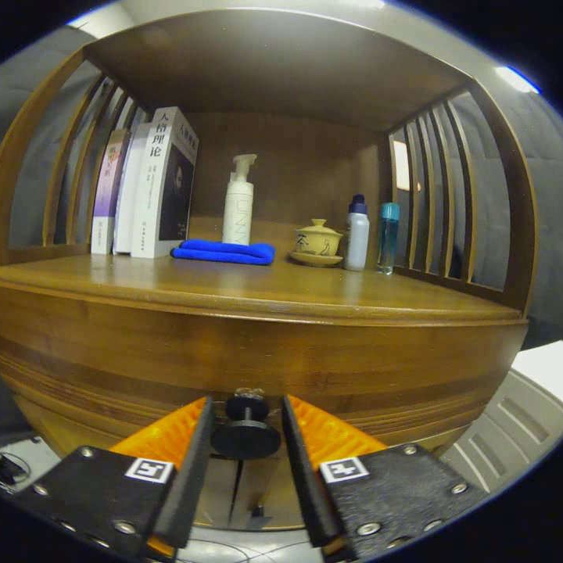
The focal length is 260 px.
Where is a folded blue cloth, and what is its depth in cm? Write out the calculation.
Position in the image: (224, 252)
Opposite edges: (173, 249), (274, 255)
Size in pixels = √((274 - 173)² + (255 - 249)²) = 101 px
Real size ≈ 14.0 cm
Distance = focal length · real size / size in pixels = 260 · 14.0 / 101 = 36.0 cm
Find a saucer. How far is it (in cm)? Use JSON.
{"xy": [317, 259], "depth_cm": 37.4}
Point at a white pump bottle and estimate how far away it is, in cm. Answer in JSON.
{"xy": [238, 202], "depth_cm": 36.6}
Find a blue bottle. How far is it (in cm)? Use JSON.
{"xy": [387, 237], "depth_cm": 38.8}
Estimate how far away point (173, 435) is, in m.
0.098
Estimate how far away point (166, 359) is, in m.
0.149
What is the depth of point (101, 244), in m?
0.336
